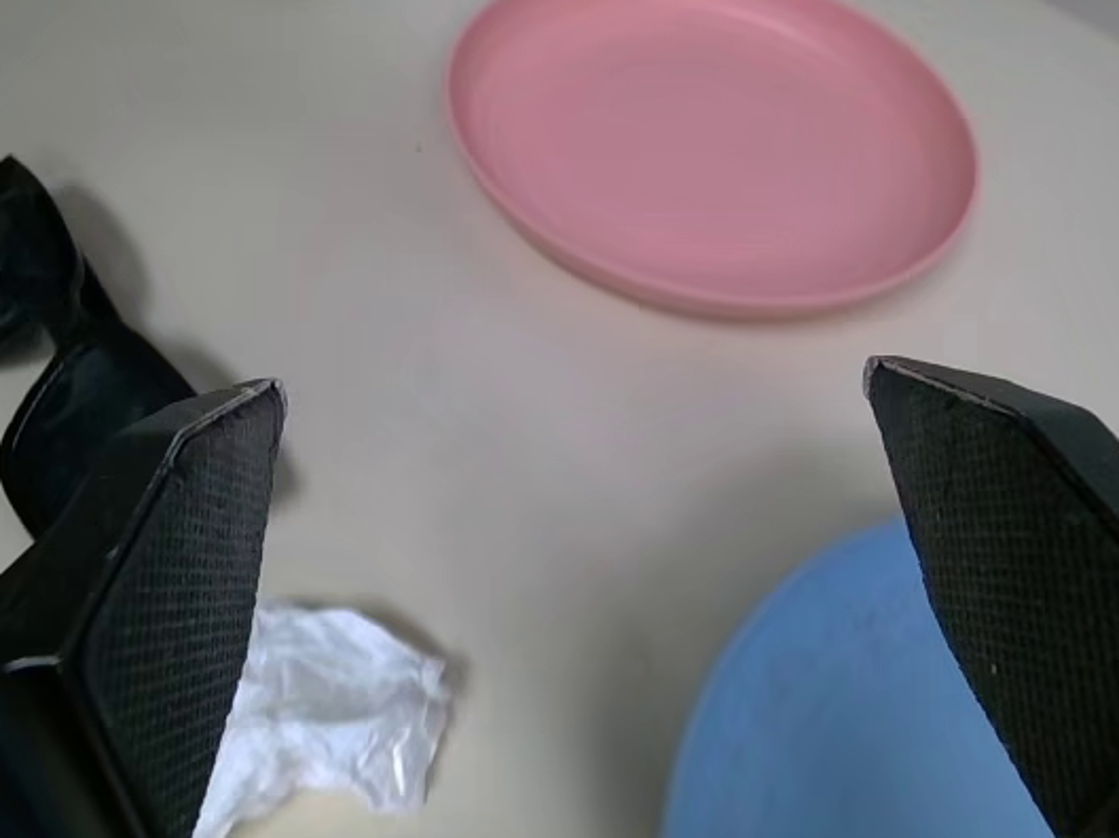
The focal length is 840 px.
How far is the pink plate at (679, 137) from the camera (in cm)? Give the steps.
Real span: about 19.2 cm
Edge pixels: (457, 137), (969, 137)
Span in the image = 969 - 457 = 512 px
Distance = focal length * real span / span in the image = 840 * 19.2 / 512 = 31.5 cm
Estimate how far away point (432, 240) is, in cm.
27.8
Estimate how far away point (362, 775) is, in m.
0.170
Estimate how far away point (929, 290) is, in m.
0.281
